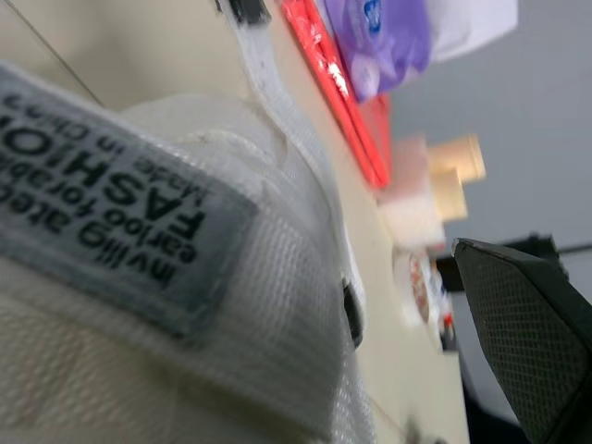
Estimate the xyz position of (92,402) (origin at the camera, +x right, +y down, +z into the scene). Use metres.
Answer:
(-0.028, 0.024, 0.049)

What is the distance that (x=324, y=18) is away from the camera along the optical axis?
0.293m

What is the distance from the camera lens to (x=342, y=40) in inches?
11.99

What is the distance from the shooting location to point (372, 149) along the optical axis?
340 mm

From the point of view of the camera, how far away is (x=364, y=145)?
0.334 meters

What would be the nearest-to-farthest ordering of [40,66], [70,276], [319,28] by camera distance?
1. [70,276]
2. [40,66]
3. [319,28]

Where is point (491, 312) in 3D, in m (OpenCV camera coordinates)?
(0.044, 0.020, 0.082)

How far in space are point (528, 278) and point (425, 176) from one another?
367 millimetres

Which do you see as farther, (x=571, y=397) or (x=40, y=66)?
(x=40, y=66)

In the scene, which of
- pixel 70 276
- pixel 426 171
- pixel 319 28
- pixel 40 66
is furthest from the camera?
pixel 426 171

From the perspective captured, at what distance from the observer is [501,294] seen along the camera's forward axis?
0.077 m

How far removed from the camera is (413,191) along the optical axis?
1.314 feet

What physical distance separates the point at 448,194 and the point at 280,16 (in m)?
0.261

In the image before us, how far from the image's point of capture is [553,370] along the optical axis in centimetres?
6.2

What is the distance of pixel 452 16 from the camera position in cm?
32.2

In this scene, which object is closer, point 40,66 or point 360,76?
point 40,66

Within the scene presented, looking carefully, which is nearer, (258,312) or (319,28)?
(258,312)

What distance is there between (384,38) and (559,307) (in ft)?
0.981

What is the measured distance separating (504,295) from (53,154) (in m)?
0.091

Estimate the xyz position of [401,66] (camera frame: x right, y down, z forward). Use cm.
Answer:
(9.7, -14.5, 33.5)

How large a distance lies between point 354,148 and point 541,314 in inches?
11.08

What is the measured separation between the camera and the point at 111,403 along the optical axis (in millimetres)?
49
